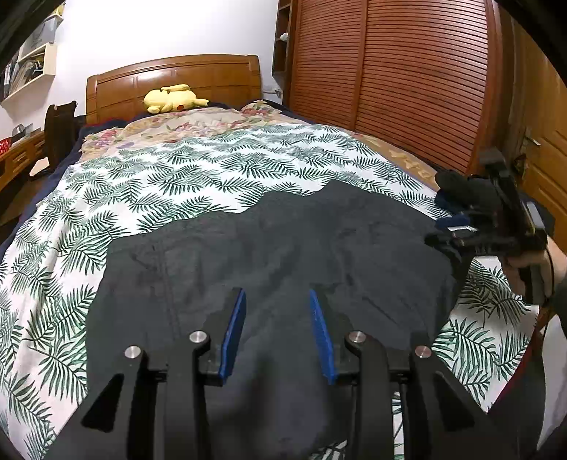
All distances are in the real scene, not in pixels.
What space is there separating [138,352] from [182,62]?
6.355ft

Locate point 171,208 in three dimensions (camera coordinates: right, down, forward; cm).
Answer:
(-22.1, -4.3, 40.5)

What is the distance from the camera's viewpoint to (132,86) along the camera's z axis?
1121mm

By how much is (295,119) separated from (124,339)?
4.445 feet

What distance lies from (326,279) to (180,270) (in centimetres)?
17.8

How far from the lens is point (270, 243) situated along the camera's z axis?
11.38 inches

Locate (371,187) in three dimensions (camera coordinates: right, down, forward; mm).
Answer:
(229, -111, 546)

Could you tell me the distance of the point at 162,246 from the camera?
28.8cm

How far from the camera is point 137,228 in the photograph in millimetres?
342

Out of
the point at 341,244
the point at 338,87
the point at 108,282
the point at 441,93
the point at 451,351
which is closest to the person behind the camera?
the point at 451,351

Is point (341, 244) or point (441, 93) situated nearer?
point (341, 244)

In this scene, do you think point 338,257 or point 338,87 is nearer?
point 338,257

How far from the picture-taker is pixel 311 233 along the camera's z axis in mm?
315

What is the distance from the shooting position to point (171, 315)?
0.673 ft

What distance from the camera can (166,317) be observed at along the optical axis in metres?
0.20

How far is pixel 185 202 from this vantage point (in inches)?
16.72

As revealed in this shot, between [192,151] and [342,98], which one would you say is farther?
[342,98]

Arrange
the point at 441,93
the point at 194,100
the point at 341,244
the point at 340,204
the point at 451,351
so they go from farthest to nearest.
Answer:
the point at 194,100 → the point at 441,93 → the point at 340,204 → the point at 341,244 → the point at 451,351

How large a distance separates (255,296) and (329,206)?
228 mm

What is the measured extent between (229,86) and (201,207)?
1.58 m

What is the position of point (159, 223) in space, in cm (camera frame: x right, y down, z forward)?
(-22.5, -1.3, 36.3)

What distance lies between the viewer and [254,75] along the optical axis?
5.172 feet

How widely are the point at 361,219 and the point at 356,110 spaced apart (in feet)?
3.05
